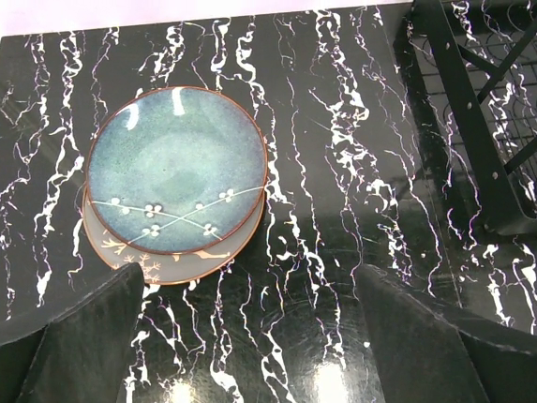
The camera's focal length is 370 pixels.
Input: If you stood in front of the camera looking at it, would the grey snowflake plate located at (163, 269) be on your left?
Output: no
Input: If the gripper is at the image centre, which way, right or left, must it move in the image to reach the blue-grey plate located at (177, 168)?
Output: left
